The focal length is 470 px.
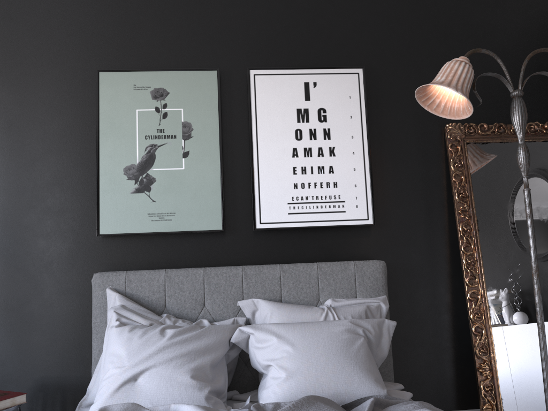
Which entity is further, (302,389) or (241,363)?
(241,363)

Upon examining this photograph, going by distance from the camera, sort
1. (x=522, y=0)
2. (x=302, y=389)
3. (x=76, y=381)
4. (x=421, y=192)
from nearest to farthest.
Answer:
(x=302, y=389) → (x=76, y=381) → (x=421, y=192) → (x=522, y=0)

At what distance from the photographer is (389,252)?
10.2 feet

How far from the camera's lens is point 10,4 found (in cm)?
312

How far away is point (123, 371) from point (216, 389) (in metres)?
0.44

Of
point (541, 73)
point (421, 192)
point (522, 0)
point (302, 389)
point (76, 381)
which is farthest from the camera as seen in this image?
point (522, 0)

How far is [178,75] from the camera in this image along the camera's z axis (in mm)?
3090

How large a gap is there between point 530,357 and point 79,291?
111 inches

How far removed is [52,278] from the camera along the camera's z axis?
9.64 feet

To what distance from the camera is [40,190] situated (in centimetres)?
299

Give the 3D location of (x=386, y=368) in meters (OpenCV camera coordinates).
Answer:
(0.68, 0.93, 2.86)

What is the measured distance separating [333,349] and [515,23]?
8.78 feet

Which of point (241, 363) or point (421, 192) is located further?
point (421, 192)

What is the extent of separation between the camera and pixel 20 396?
232 cm

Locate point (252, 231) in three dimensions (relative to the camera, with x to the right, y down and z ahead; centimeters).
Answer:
(-14, 11, 306)

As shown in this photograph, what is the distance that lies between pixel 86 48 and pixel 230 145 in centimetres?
114

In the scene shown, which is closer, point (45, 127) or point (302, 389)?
point (302, 389)

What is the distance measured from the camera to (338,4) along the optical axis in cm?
328

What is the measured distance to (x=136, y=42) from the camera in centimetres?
315

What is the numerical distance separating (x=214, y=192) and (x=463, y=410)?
6.90 feet

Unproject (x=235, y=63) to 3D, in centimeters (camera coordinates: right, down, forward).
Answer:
(-26, -102, 318)

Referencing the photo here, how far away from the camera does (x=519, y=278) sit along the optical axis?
9.93 feet

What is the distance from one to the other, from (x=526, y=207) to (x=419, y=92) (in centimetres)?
83
